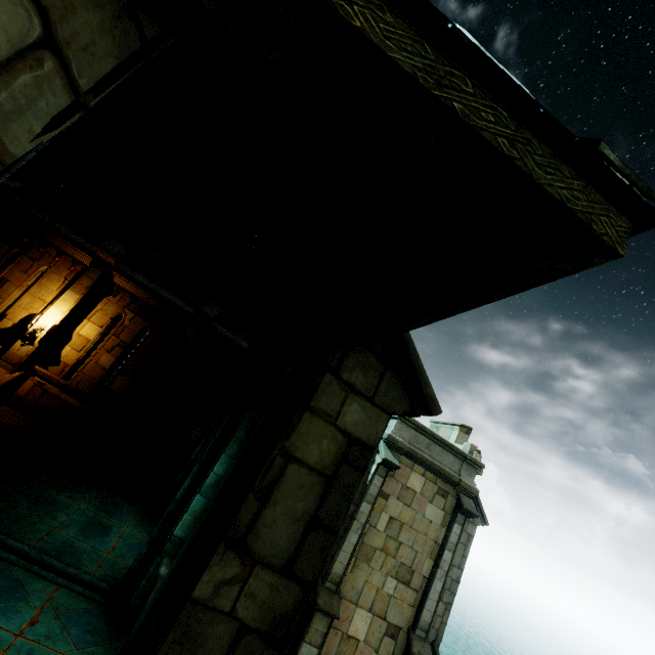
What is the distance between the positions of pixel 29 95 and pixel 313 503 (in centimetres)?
268

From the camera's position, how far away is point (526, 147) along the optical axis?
1.13 meters

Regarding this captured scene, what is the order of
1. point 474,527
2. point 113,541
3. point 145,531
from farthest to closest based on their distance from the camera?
point 474,527 → point 145,531 → point 113,541

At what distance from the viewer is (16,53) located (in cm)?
94

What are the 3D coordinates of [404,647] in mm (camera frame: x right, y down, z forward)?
(2549, 10551, 10805)

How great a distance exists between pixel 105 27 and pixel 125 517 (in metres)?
9.16

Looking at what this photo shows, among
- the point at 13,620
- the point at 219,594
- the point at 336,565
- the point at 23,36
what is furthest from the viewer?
the point at 336,565

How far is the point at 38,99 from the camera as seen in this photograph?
106 cm

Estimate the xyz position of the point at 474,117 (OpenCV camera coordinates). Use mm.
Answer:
(482, -690, 1074)

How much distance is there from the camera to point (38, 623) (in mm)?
3928

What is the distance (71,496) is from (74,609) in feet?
10.9

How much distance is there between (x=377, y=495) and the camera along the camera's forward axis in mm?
11445

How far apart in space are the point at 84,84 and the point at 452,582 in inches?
613

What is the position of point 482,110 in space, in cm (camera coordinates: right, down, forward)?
(52, -73, 109)

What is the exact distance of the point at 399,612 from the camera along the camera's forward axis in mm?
11039

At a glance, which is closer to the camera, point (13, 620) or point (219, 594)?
point (219, 594)

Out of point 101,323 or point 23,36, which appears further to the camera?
point 101,323

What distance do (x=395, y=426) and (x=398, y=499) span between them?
2.56m

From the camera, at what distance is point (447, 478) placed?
12.5m

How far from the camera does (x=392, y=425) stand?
1255 cm

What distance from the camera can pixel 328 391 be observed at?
2.74 metres

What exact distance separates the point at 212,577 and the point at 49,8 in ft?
9.50

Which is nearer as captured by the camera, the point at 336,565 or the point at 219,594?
the point at 219,594
